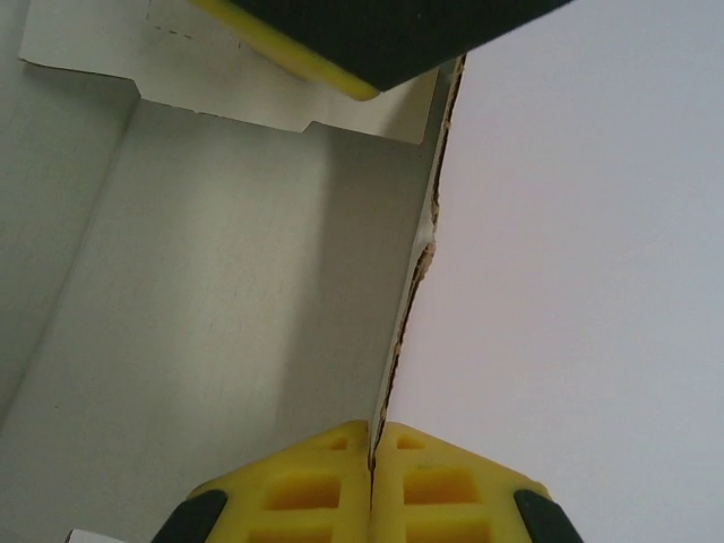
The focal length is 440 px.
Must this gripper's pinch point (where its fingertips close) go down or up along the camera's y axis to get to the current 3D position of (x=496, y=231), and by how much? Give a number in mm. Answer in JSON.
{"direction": "up", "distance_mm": 80}

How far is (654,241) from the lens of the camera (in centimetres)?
43.2

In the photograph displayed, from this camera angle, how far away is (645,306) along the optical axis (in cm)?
43.3

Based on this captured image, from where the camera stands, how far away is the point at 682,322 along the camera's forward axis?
0.42 metres

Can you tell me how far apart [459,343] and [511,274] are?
9.7cm

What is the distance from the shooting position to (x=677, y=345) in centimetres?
42.1

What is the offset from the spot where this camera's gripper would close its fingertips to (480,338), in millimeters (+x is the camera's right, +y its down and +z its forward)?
(129, 41, 402)

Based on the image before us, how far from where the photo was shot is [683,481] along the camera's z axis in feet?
1.35

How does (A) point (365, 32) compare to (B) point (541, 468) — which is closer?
(A) point (365, 32)

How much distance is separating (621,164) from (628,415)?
0.829 ft

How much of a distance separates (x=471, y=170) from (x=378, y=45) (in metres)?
0.46

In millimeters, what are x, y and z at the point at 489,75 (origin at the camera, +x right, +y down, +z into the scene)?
(143, -223, 502)

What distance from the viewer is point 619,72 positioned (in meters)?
0.45

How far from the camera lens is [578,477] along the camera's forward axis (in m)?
0.45

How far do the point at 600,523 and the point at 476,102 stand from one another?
0.47 m

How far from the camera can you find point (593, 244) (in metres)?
0.46

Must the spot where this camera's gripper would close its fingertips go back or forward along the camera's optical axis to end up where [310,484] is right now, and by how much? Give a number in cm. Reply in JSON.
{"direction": "back", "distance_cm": 2.2}

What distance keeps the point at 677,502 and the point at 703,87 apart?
0.40m

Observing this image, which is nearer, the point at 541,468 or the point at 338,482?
the point at 338,482

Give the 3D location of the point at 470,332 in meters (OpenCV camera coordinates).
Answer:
(0.120, 0.069, 0.500)

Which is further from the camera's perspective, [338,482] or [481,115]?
[481,115]

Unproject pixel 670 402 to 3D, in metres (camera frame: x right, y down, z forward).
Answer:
(0.295, 0.126, 0.421)

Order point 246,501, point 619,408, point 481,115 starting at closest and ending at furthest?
point 246,501 → point 619,408 → point 481,115

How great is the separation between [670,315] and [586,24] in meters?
0.31

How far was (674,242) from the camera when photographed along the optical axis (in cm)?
42.5

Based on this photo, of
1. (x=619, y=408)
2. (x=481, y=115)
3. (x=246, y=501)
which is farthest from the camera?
(x=481, y=115)

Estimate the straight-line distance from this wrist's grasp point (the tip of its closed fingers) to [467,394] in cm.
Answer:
43.3
